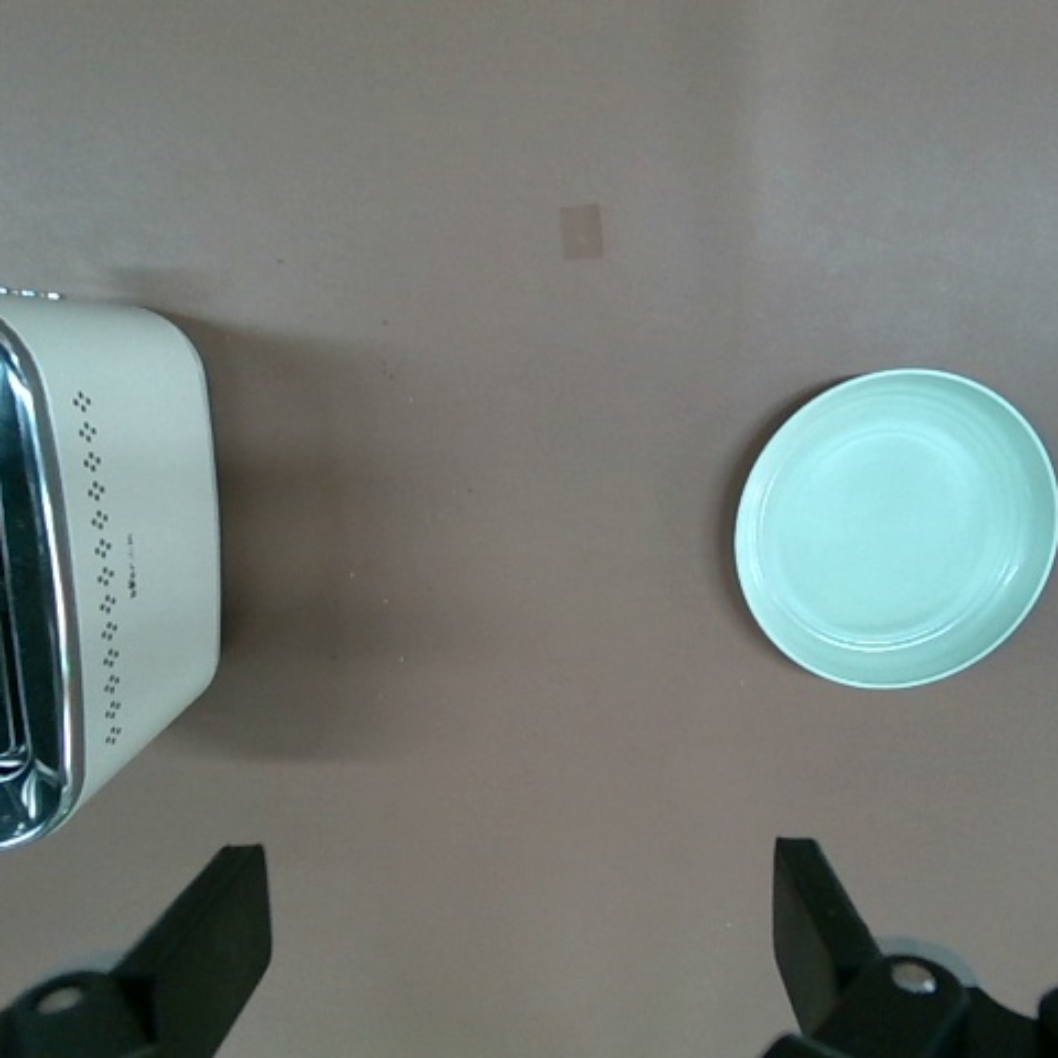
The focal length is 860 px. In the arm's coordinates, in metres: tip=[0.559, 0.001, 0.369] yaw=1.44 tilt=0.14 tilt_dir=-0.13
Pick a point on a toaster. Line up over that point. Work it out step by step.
Toaster: pixel (47, 530)
Going straight down, the gripper lands at: (562, 500)
Gap right in the image ~ -0.209 m
Gap up in the image ~ 0.026 m (measured in the arm's xy plane; from this camera angle, the point appears below the landing spot)
Image right, in the arm's axes = (cos(yaw), sin(yaw)) = (cos(1.44), sin(1.44)) = (0.130, 0.991)
Image up, in the arm's axes = (-sin(yaw), cos(yaw)) = (-0.991, 0.130)
Move = gap right * image right + gap up * image up = -0.209 * (0.130, 0.991) + 0.026 * (-0.991, 0.130) = (-0.053, -0.204) m
New position = tip + move = (0.559, 0.001) + (-0.053, -0.204) = (0.506, -0.203) m
Distance to move = sqrt((-0.053)**2 + (-0.204)**2) = 0.211 m
Lined up before moving (within 0.02 m)? 0.211 >= 0.02, so no
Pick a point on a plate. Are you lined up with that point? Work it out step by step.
Plate: pixel (898, 519)
Going straight down, the gripper lands at: (562, 500)
Gap right in the image ~ 0.208 m
Gap up in the image ~ -0.015 m
Image right, in the arm's axes = (cos(yaw), sin(yaw)) = (cos(1.44), sin(1.44)) = (0.130, 0.991)
Image up, in the arm's axes = (-sin(yaw), cos(yaw)) = (-0.991, 0.130)
Move = gap right * image right + gap up * image up = 0.208 * (0.130, 0.991) + (-0.015) * (-0.991, 0.130) = (0.042, 0.204) m
New position = tip + move = (0.559, 0.001) + (0.042, 0.204) = (0.601, 0.205) m
Distance to move = sqrt(0.042**2 + 0.204**2) = 0.208 m
Lined up (within 0.02 m)? 0.208 >= 0.02, so no
